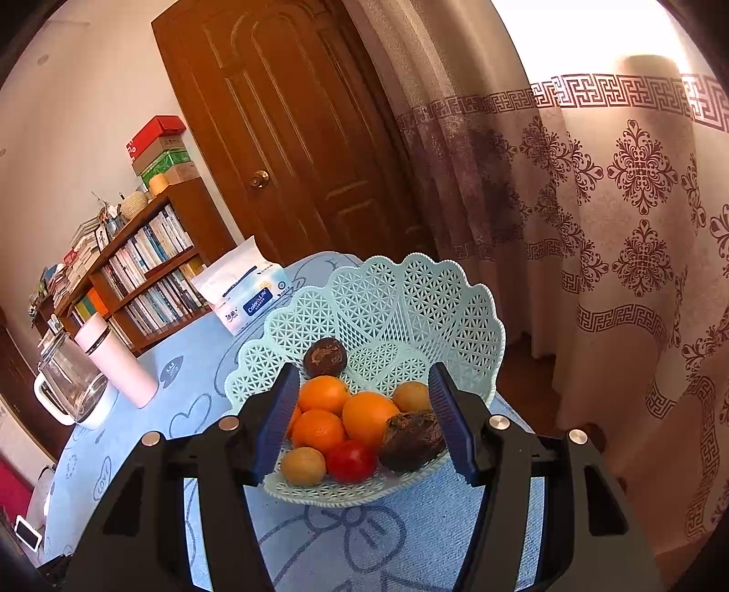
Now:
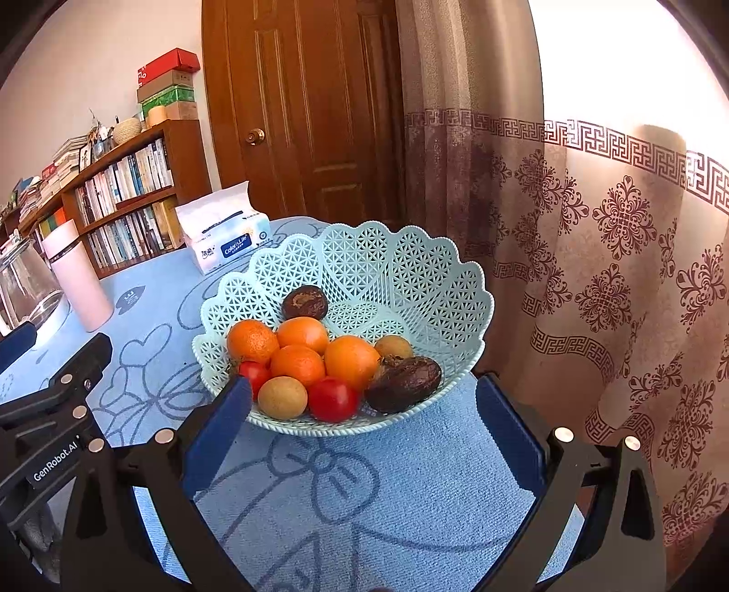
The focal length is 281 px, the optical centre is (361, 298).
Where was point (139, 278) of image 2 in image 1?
[176, 349]
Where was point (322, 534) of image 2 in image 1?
[354, 582]
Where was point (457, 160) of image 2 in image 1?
[459, 151]
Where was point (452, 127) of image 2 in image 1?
[444, 119]
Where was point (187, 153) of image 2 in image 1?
[199, 211]
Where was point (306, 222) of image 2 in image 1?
[323, 259]
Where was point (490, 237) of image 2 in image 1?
[514, 220]
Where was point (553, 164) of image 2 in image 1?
[553, 128]
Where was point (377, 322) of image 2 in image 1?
[398, 363]
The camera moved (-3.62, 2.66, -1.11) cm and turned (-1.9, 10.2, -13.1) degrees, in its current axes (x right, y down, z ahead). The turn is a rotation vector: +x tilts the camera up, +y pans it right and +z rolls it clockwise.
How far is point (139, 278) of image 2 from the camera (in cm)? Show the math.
Match in image 1: (176, 349)
Lens distortion: too large to triangulate
Depth: about 38.2 cm
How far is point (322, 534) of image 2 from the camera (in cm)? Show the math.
Match in image 1: (354, 582)
Lens distortion: too large to triangulate
Depth: about 10.8 cm
